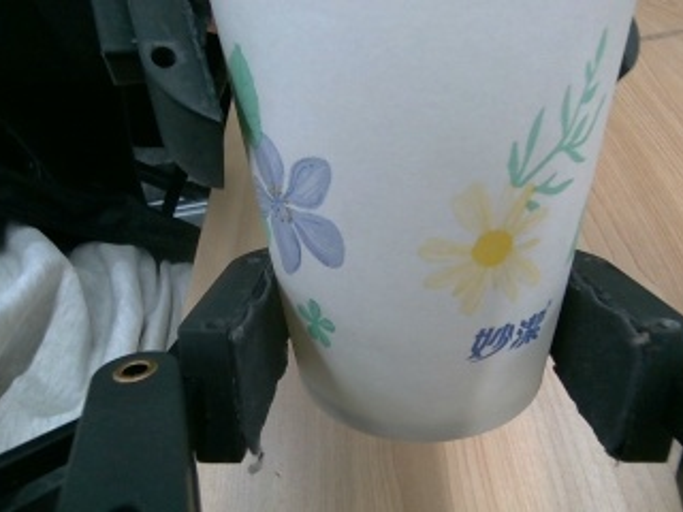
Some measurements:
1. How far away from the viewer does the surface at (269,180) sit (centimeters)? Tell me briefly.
Maybe 6.8 cm.
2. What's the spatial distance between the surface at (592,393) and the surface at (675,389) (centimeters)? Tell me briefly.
Looks like 1.3 cm.
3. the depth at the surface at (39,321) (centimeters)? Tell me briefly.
Roughly 23.6 cm from the viewpoint.
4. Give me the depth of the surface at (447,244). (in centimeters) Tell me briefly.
Roughly 6.2 cm.
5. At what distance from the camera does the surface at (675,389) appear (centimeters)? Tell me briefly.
Close to 6.6 cm.
